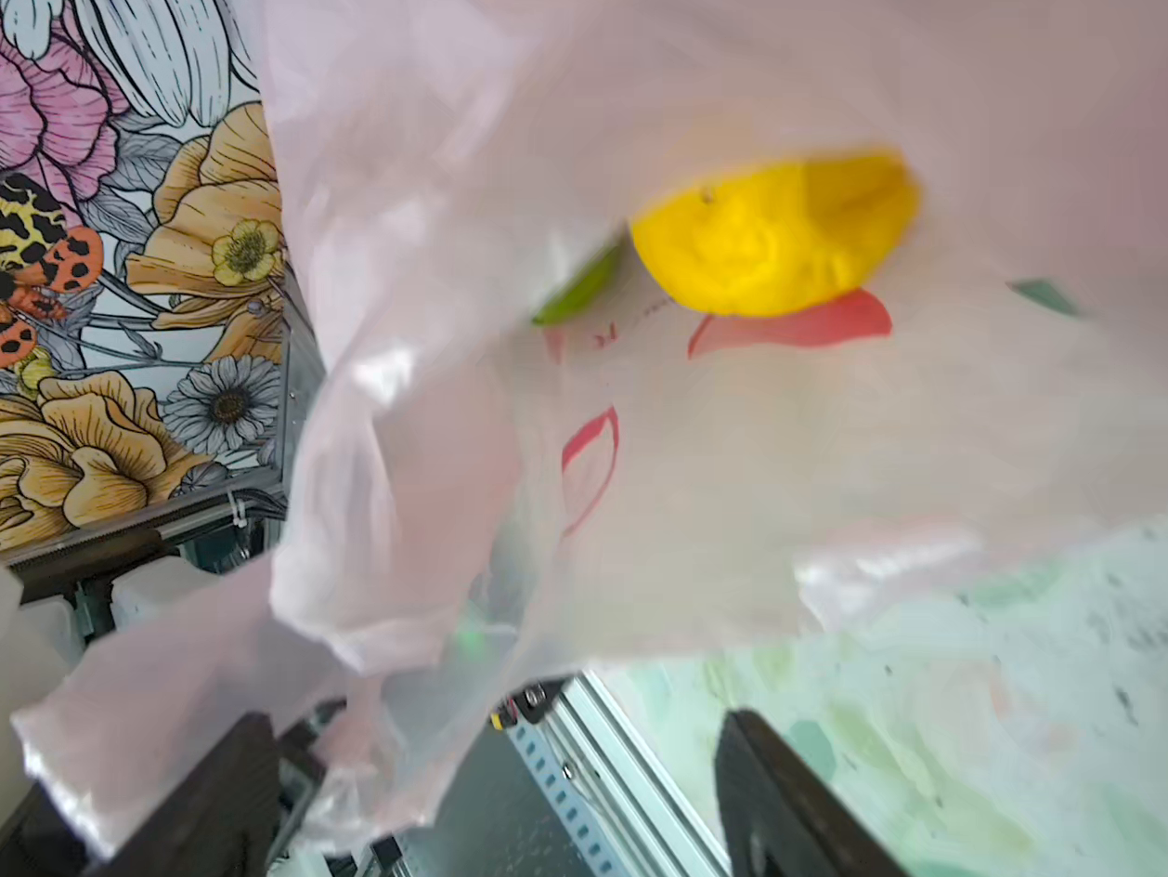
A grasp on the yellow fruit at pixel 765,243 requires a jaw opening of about 4cm.
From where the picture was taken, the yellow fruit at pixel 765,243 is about 15cm away.
